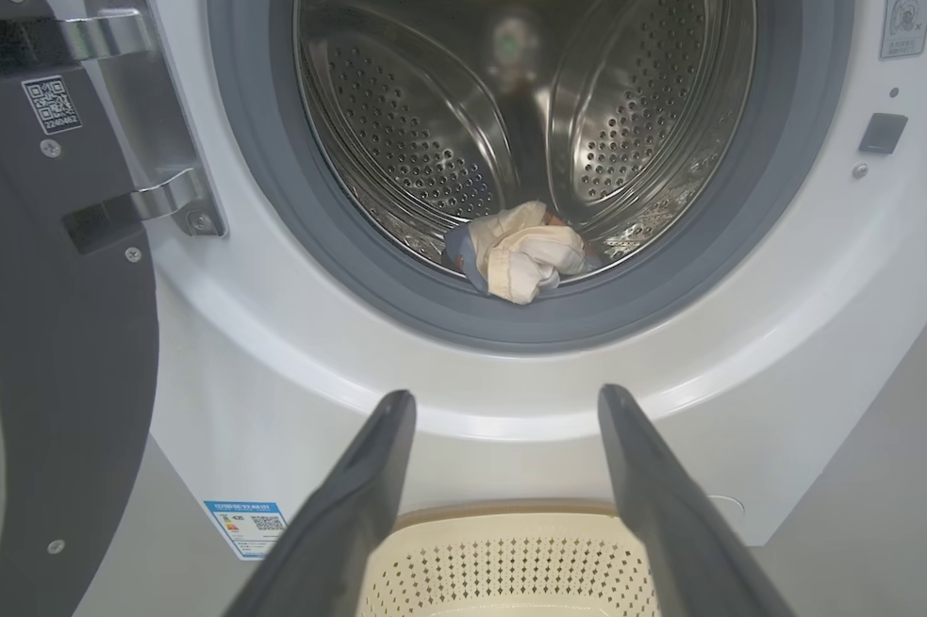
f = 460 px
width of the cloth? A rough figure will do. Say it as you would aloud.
Nine centimetres.

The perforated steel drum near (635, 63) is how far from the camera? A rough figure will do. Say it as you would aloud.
Fifty-one centimetres.

